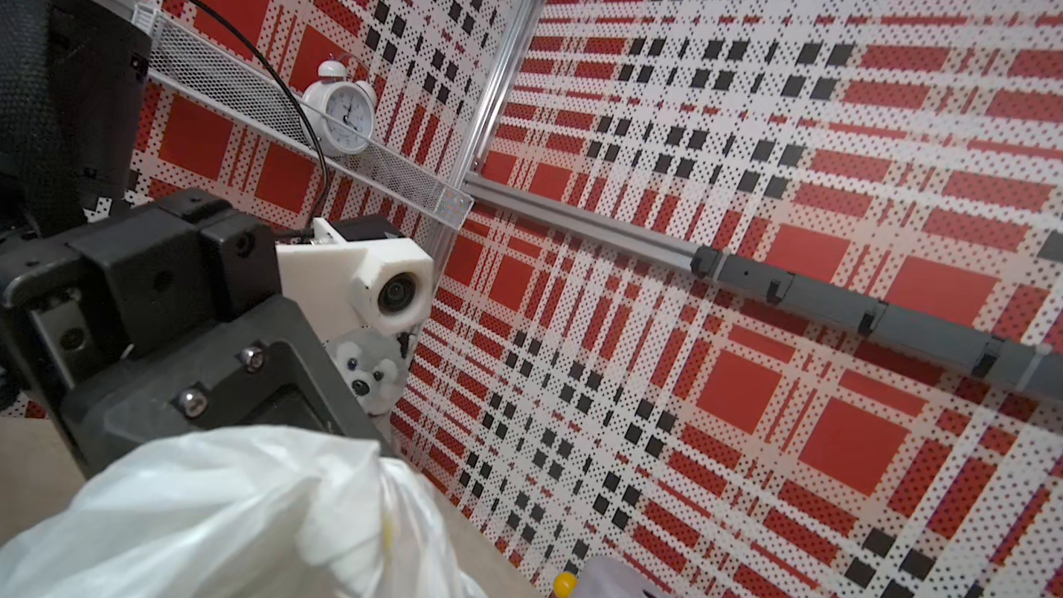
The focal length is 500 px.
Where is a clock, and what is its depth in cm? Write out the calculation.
Pixel: (343, 98)
Edge pixels: (320, 144), (358, 81)
Size in pixels = sqrt((358 - 320)**2 + (144 - 81)**2) = 74 px
Actual size ~ 8.5 cm
Distance = focal length * actual size / size in pixels = 500 * 8.5 / 74 = 57.4 cm
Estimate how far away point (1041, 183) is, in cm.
42.8
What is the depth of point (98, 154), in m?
0.17
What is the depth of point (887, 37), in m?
0.51
